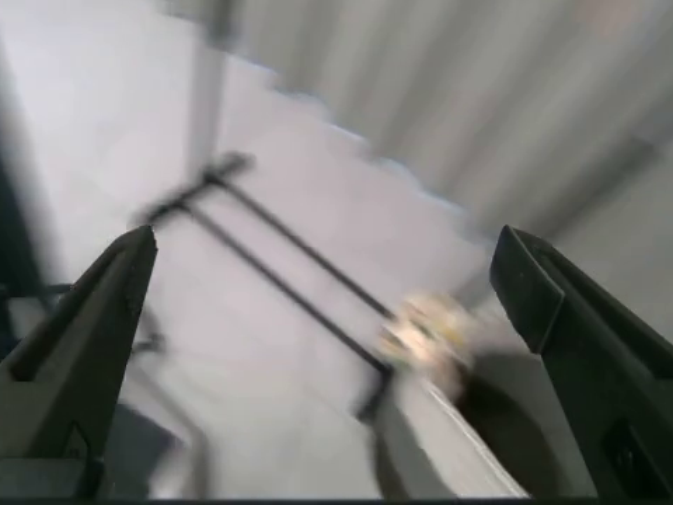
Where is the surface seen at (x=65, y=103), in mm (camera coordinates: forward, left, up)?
(1268, 811, 447)

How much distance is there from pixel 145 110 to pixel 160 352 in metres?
0.798

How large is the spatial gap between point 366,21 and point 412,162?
0.463 meters

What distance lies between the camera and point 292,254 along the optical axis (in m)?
1.247

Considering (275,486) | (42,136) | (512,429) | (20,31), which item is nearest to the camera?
(275,486)

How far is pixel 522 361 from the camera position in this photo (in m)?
0.913

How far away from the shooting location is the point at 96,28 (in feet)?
4.882

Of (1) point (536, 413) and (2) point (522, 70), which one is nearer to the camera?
(1) point (536, 413)

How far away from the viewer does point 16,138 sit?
3.763 ft

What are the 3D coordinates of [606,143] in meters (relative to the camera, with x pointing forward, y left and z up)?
(1.169, -0.654, 0.266)

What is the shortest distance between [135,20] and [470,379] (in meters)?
1.622

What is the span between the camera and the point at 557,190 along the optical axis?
129.9 centimetres

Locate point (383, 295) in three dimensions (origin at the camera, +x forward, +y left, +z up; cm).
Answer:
(127.8, -12.5, -11.8)

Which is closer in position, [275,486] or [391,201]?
[275,486]

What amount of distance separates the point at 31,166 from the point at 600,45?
1.421m

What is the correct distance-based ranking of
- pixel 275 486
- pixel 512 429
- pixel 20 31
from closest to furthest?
pixel 275 486 → pixel 512 429 → pixel 20 31

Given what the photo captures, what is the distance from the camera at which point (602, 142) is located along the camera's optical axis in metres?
1.172

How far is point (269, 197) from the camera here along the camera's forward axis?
1.337 m

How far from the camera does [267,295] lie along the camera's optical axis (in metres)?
1.151

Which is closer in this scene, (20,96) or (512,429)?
(512,429)

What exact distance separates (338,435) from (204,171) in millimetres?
762

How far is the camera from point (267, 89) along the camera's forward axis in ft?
5.263

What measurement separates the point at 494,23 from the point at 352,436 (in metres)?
1.068
